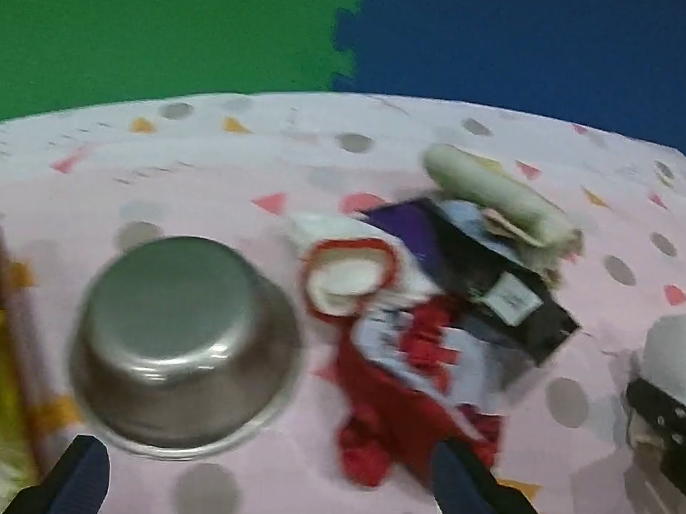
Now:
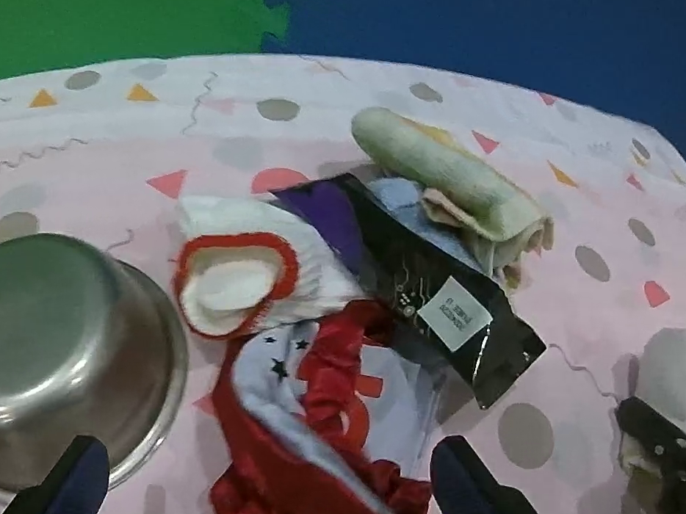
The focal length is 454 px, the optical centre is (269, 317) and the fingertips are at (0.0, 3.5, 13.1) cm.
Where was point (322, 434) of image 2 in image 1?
[421, 386]
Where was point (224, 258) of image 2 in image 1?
[341, 257]
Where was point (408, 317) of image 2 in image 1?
[476, 304]
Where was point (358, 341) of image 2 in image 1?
[442, 321]
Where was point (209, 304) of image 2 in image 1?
[333, 291]
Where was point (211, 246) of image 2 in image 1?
[331, 247]
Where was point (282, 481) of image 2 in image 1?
[398, 417]
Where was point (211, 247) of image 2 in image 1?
[330, 248]
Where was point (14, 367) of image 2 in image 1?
[170, 339]
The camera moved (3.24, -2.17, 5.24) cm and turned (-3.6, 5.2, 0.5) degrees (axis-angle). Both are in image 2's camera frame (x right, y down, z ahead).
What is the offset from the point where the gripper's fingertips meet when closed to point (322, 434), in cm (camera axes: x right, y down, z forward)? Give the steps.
Same point in image 1: (421, 386)
Lens distortion: small
Corrected for the turn = (421, 386) rotated by (3.6, -5.2, -0.5) degrees = (376, 355)
Shift in y = 355 − 434 = -79 px
Pixels from centre = 355 − 317 = 38 px
Depth = (focal length × move down − pixels from centre × move ahead) ÷ shift = (454 × (-2.17) − 38 × 5.24) ÷ (-79) = (-985.18 − 199.12) ÷ (-79) = -1184.3 ÷ (-79) = 15.0 cm
Right of the camera = (x − centre x) × depth ÷ focal length = (322 − 269) × 15.0 ÷ 454 = 1.8 cm
Down from the camera = (y − centre y) × depth ÷ focal length = (434 − 317) × 15.0 ÷ 454 = 3.9 cm
From the fingertips = (right, down, depth) − fingertips = (1.8, 3.9, 15.0) − (0.0, 3.5, 13.1) = (1.8, 0.4, 1.9) cm
If I closed now, would that point be between the fingertips? no
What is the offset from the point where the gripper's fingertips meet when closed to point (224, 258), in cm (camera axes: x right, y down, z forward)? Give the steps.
Same point in image 1: (341, 257)
Lens distortion: small
Corrected for the turn = (341, 257) rotated by (3.6, -5.2, -0.5) degrees = (299, 228)
Shift in x = 299 − 224 = 75 px
Pixels from centre = 299 − 269 = 30 px
Depth = (focal length × move right − pixels from centre × move ahead) ÷ shift = (454 × 3.24 − 30 × 5.24) ÷ 75 = (1470.96 − 157.2) ÷ 75 = 1313.76 ÷ 75 = 17.5 cm
Right of the camera = (x − centre x) × depth ÷ focal length = (224 − 269) × 17.5 ÷ 454 = -1.7 cm
Down from the camera = (y − centre y) × depth ÷ focal length = (258 − 317) × 17.5 ÷ 454 = -2.3 cm
From the fingertips = (right, down, depth) − fingertips = (-1.7, -2.3, 17.5) − (0.0, 3.5, 13.1) = (-1.7, -5.8, 4.4) cm
If I closed now, would that point be between the fingertips? no
